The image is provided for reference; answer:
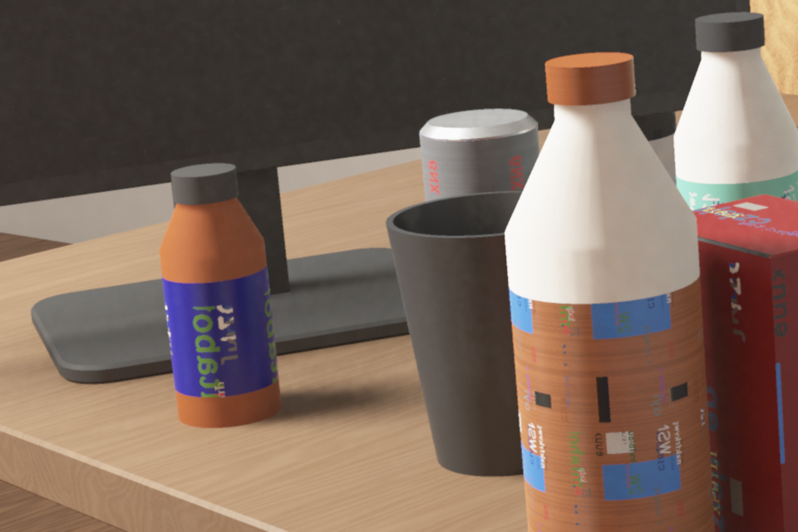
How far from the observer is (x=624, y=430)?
2.475ft

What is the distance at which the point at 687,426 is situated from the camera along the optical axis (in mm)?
764

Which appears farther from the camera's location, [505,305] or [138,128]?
[138,128]

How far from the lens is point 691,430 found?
0.77 metres

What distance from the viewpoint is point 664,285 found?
2.454ft

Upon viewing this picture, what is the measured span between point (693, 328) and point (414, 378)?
332 millimetres

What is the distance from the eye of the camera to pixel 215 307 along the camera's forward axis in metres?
1.01

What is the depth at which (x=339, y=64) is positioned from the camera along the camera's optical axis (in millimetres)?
1198

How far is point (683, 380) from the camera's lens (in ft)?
2.49

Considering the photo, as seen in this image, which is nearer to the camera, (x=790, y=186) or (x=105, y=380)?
(x=790, y=186)

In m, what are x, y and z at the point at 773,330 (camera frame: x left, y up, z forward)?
(-0.129, -0.022, 0.766)

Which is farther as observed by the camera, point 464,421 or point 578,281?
point 464,421

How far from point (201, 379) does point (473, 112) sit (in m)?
0.17

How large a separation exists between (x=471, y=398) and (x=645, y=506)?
0.551 ft

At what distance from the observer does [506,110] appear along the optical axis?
3.315 feet

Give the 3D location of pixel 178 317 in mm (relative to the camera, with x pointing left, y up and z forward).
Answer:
(102, -24, 1023)

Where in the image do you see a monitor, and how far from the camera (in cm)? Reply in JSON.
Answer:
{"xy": [273, 110], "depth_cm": 119.3}

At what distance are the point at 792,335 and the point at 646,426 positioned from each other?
0.06 m
